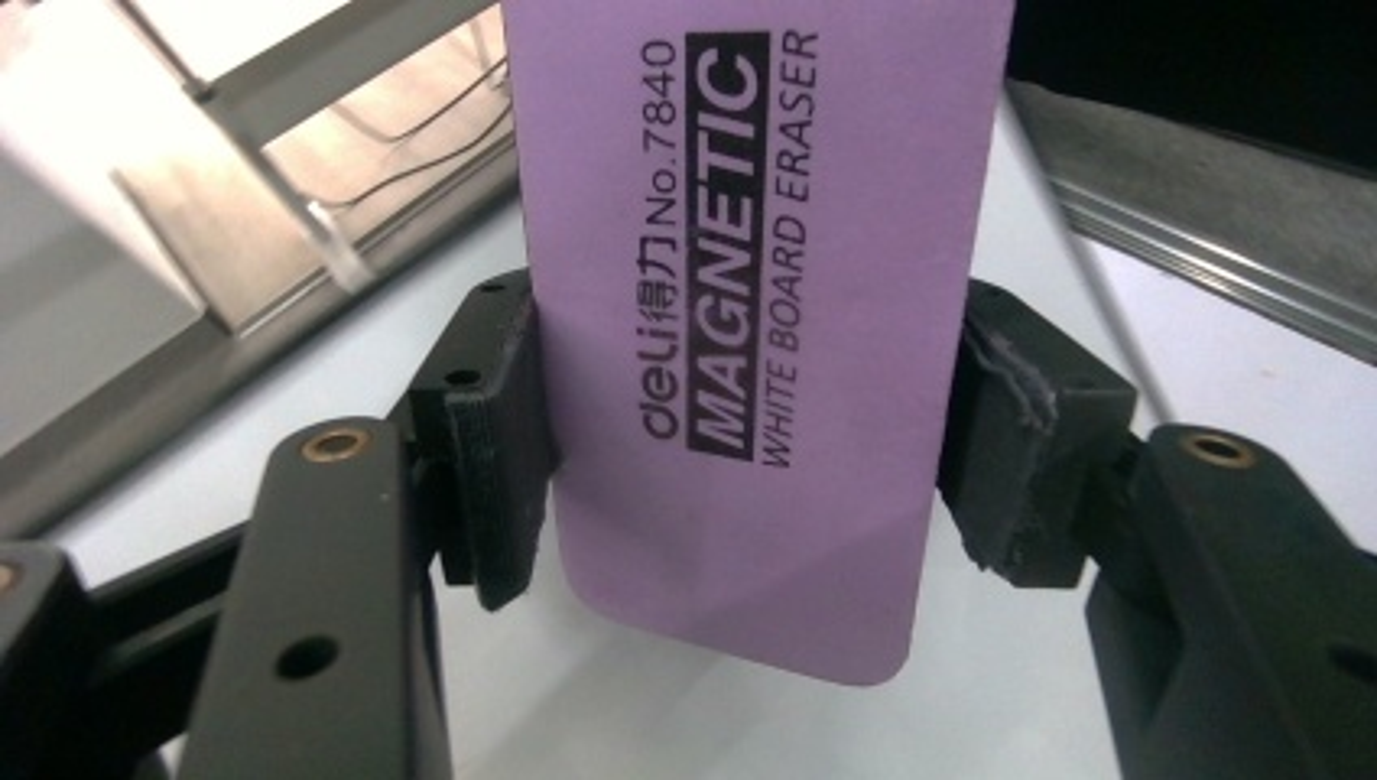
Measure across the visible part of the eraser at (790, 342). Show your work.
Actual span ≈ 5.4 cm
Edges: (543, 342), (956, 342)
Span in the image = 956 - 543 = 413 px
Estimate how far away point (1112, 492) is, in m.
0.08
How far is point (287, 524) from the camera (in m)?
0.06
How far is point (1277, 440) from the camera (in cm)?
32.3
